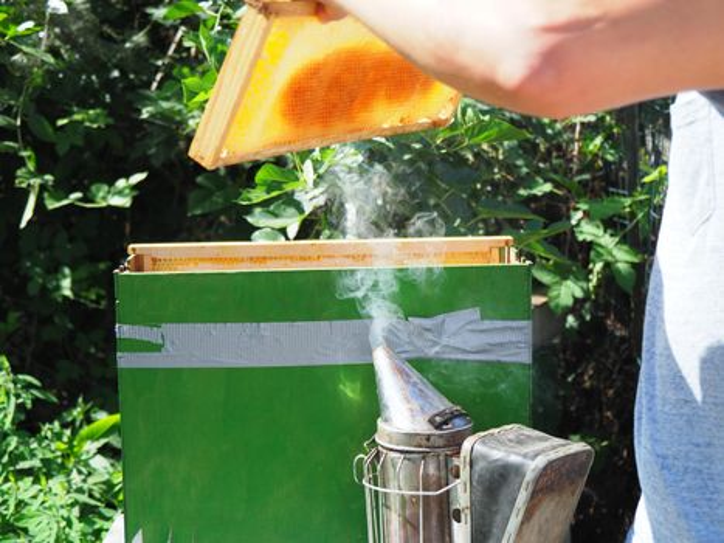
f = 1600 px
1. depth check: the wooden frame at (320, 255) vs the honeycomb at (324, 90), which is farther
The more distant is the wooden frame.
